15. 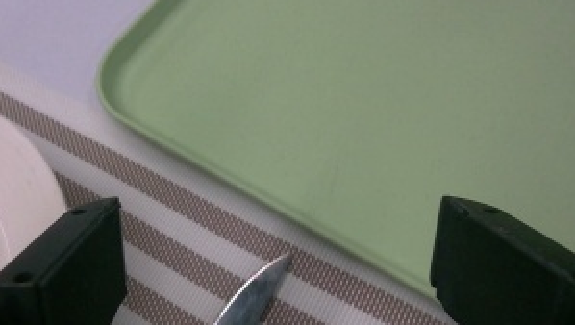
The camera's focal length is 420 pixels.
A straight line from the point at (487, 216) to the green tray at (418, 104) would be fourteen centimetres long.
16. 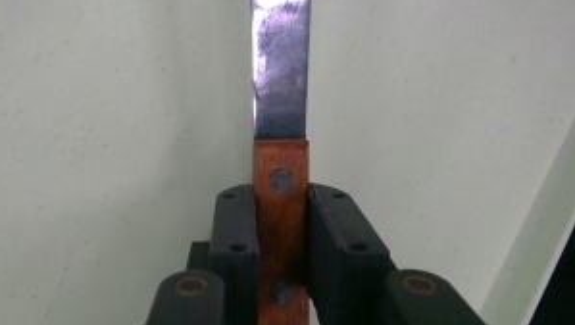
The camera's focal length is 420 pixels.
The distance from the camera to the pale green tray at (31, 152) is eleven centimetres.
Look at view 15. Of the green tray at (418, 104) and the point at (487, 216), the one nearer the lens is the point at (487, 216).
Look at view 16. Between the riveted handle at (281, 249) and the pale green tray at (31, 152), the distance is seven centimetres.
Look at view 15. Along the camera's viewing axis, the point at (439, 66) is twenty-two centimetres out.
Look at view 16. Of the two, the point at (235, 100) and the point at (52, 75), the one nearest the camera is the point at (52, 75).
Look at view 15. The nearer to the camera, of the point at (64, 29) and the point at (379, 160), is the point at (379, 160).
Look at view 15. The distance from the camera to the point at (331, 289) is seventeen centimetres.
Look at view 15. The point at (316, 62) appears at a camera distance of twenty-three centimetres.
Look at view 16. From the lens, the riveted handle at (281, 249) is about ten centimetres away.
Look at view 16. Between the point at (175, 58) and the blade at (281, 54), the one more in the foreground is the blade at (281, 54).
